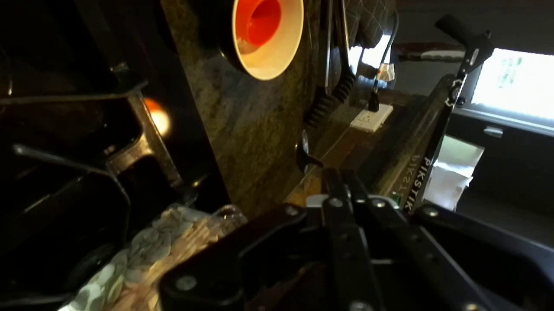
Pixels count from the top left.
which is deeper the surface at (182, 211) or the surface at (236, 204)
Answer: surface at (236, 204)
Pick the nearer of the surface at (331, 205) and the surface at (103, 285).
Answer: surface at (331, 205)
Please tell me whether the surface at (392, 28) or the surface at (93, 282) is farther from the camera.
Answer: surface at (392, 28)
Report the depth value at the surface at (20, 231). In cm, please.
Answer: 22.7
